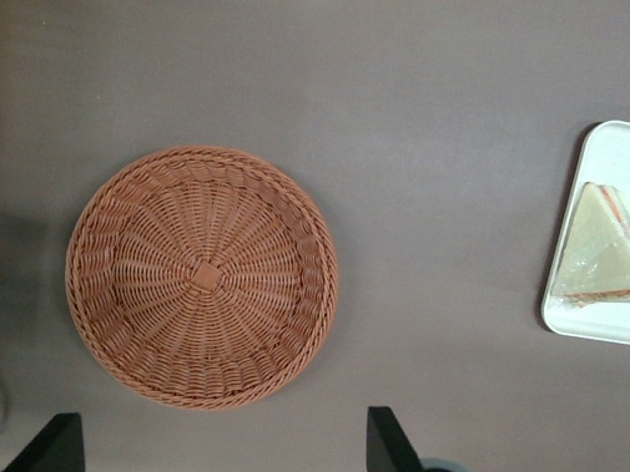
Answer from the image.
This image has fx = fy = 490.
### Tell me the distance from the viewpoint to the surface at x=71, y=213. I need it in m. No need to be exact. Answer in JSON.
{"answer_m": 0.55}

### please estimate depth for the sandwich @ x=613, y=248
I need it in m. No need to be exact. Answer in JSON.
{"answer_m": 0.55}

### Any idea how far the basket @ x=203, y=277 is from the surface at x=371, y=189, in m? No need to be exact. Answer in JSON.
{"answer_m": 0.22}

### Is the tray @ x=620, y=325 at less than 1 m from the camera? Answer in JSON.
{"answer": true}

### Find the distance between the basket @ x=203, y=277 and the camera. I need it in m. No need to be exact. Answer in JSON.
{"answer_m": 0.56}

